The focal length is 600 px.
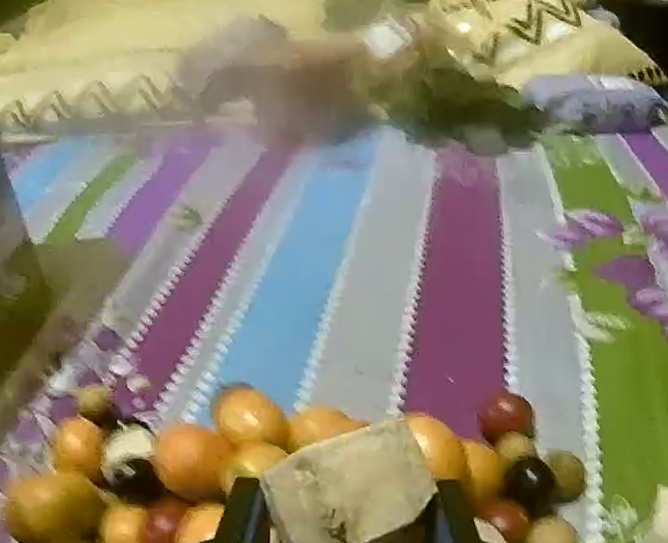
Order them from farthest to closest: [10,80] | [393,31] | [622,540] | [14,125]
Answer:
[10,80] > [14,125] > [393,31] > [622,540]

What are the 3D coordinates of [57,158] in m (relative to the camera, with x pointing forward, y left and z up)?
(0.729, 0.367, 0.161)

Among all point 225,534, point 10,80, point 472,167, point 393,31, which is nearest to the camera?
point 225,534

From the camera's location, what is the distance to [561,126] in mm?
616

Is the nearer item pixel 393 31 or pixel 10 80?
pixel 393 31

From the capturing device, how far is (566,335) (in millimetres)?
351

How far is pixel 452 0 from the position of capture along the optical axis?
789mm

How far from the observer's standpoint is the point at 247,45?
0.731m

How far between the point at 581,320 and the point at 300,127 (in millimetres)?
383

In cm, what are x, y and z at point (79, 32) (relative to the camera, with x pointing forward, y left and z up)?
(104.1, 49.6, 49.0)

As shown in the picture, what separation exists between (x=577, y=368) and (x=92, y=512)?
27.8 cm

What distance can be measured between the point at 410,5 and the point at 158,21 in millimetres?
482

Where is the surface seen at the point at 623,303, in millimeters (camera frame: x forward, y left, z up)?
(365, -194, -16)

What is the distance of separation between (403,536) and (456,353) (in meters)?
0.257

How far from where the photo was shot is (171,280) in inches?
18.21

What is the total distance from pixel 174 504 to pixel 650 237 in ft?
1.272

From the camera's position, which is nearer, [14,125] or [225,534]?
[225,534]

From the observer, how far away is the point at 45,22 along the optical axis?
4.140ft

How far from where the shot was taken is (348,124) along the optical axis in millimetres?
654

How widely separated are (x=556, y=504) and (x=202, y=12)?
101.2cm

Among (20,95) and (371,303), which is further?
(20,95)

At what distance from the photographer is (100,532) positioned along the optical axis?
0.832 feet

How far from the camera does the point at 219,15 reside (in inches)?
37.88
